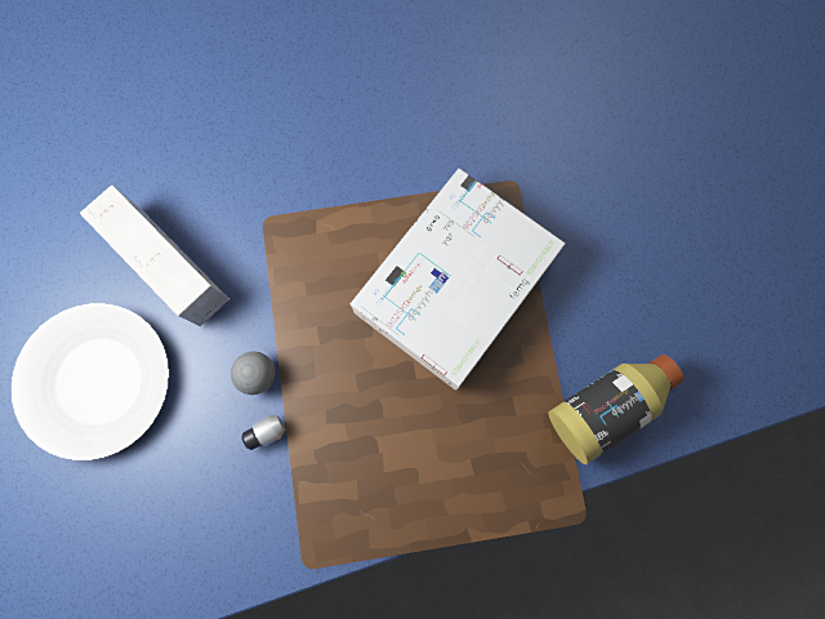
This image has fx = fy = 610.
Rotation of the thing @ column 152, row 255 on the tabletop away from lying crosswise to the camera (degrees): 45°
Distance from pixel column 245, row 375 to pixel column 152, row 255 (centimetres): 13.5 centimeters
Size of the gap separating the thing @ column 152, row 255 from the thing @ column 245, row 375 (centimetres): 5.4 centimeters
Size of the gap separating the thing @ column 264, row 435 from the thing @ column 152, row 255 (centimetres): 10.9 centimeters
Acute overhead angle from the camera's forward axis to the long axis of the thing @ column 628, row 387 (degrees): 57°
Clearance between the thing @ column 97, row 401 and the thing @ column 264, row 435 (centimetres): 7.8 centimeters
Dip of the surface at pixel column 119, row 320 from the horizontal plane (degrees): 28°
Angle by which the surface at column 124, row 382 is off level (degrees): 0°
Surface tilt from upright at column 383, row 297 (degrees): 90°
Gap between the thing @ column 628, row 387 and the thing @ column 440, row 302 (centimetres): 7.7 centimeters
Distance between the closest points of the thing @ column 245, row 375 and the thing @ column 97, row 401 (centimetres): 5.8 centimeters
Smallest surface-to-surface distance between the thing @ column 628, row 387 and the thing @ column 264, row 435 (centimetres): 24.0 centimeters
